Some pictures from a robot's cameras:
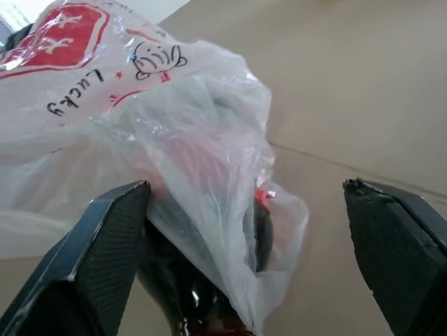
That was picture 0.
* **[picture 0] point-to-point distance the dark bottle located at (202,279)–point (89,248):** 4.0 cm.
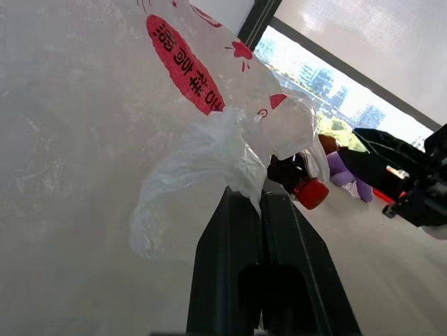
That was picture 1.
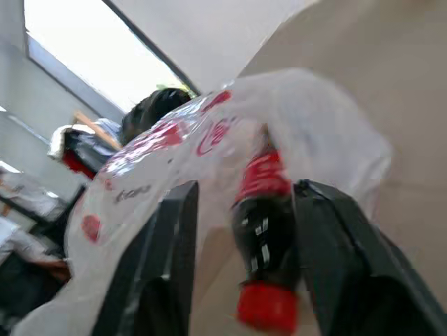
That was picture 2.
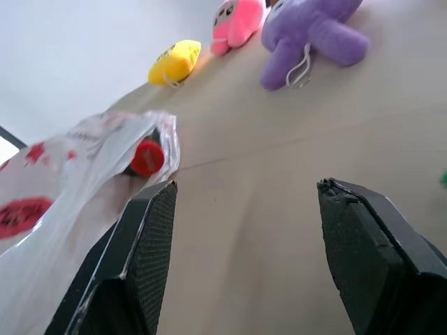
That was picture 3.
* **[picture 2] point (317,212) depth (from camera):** 7.7 cm.
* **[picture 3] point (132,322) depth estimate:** 6.1 cm.
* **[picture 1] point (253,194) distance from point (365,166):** 22.0 cm.
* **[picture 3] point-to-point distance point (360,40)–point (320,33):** 3.1 cm.
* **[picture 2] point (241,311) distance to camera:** 11.1 cm.
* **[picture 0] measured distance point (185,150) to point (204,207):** 2.5 cm.
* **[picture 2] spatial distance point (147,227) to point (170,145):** 13.8 cm.
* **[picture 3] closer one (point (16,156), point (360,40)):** Point (360,40).
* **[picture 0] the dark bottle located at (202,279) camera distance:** 8.8 cm.
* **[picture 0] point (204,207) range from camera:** 9.2 cm.
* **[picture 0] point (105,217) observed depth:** 6.9 cm.
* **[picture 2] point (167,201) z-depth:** 8.1 cm.
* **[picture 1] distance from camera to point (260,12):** 69.7 cm.
